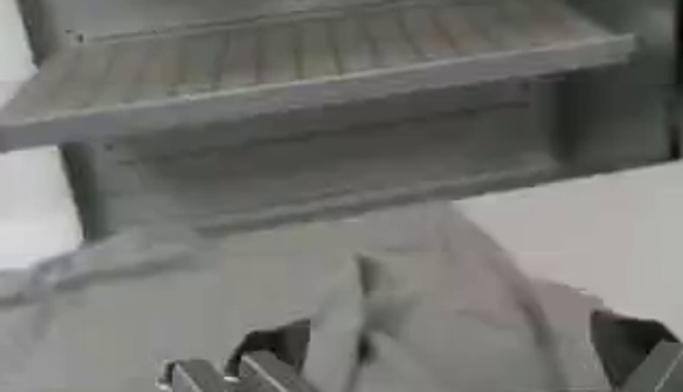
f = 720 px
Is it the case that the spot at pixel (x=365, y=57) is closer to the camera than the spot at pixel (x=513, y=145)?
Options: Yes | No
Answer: Yes
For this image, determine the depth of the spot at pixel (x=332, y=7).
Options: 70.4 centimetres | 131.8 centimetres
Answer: 131.8 centimetres
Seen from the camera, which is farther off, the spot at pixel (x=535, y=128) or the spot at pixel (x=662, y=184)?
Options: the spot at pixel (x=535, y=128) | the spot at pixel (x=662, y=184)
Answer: the spot at pixel (x=535, y=128)
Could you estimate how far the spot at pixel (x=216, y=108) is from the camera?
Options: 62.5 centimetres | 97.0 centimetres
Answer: 97.0 centimetres
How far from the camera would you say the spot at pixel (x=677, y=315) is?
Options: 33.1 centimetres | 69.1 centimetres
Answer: 33.1 centimetres
